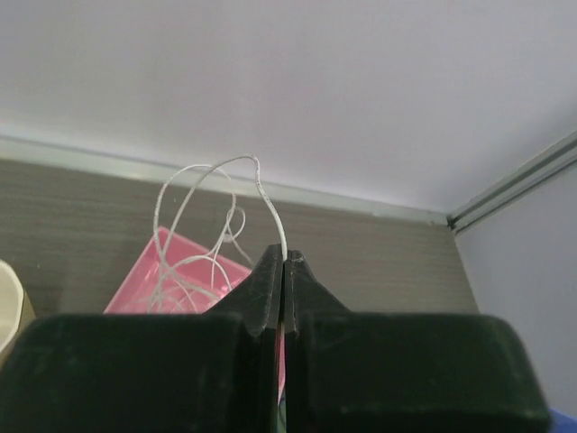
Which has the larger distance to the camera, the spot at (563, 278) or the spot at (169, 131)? the spot at (563, 278)
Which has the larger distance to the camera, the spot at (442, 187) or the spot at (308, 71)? the spot at (442, 187)
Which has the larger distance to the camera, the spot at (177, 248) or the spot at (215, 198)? the spot at (215, 198)
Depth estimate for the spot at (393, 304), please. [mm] 458 mm
